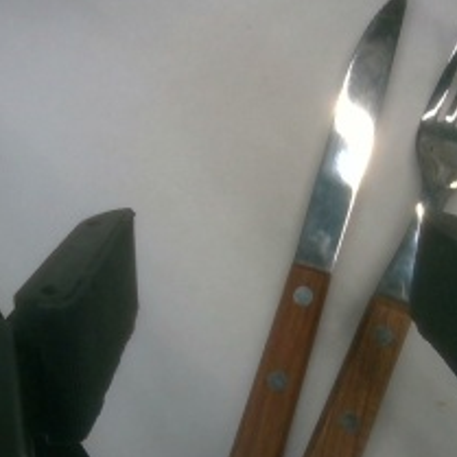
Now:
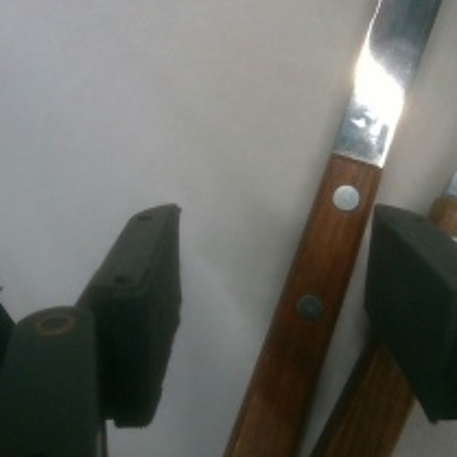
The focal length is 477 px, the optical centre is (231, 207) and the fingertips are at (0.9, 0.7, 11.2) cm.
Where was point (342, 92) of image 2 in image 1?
[300, 215]
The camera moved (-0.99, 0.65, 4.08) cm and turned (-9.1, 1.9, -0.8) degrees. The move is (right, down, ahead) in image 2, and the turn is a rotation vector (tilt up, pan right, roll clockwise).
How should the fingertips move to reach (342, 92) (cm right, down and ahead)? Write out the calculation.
Same point in image 1: (300, 215)
Lens distortion: small
With the camera's turn undone = (300, 215) rotated by (9.1, -1.9, 0.8) degrees = (285, 140)
Disparity in x = 285 - 342 = -57 px
Pixels from centre = 285 - 231 = 54 px
Depth = (focal length * move right - pixels from centre * move ahead) / disparity = (477 * (-0.99) - 54 * 4.08) / (-57) = (-472.23 - 220.32) / (-57) = -692.55 / (-57) = 12.1 cm
Right of the camera = (x - centre x) * depth / focal length = (342 - 231) * 12.1 / 477 = 2.8 cm
Down from the camera = (y - centre y) * depth / focal length = (92 - 207) * 12.1 / 477 = -2.9 cm
Offset = (right, down, depth) - fingertips = (2.8, -2.9, 12.1) - (0.9, 0.7, 11.2) = (1.9, -3.6, 0.9) cm
Between the fingers? no
